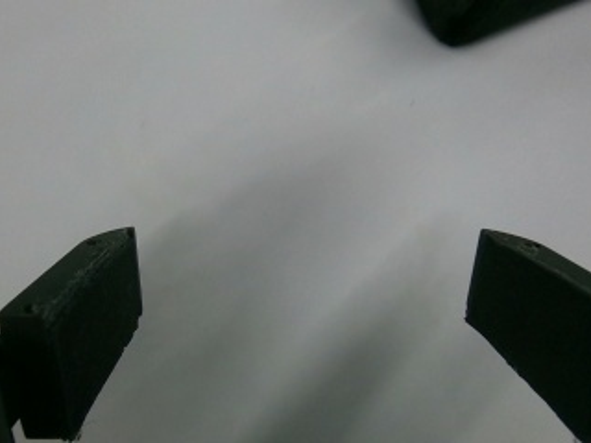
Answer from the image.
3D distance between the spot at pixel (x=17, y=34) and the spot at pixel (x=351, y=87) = 5.7 in.
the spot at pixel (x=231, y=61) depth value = 6.4 in.
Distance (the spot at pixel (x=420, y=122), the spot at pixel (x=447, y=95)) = 0.7 in.
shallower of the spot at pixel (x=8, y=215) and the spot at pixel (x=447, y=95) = The spot at pixel (x=8, y=215).
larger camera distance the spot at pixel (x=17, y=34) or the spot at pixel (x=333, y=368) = The spot at pixel (x=17, y=34).
